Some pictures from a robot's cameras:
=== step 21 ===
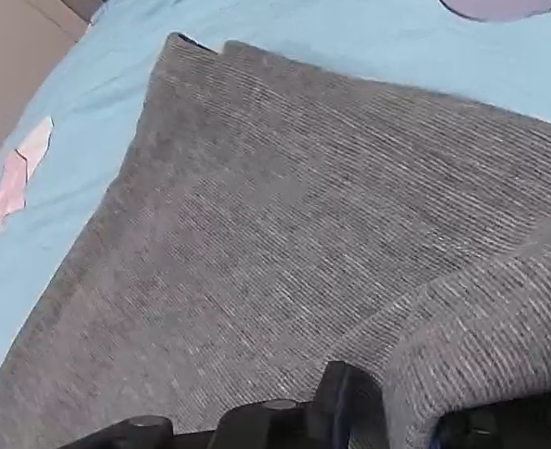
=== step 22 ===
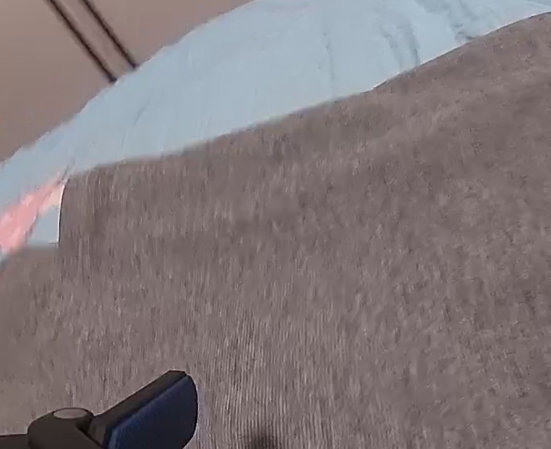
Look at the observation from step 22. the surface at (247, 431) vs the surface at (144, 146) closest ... surface at (247, 431)
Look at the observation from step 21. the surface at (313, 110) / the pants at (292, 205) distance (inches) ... 1.4
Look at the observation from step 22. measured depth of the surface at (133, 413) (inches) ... 4.2
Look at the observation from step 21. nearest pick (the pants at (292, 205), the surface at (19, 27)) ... pants at (292, 205)
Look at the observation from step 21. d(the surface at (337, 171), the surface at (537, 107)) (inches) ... 2.6
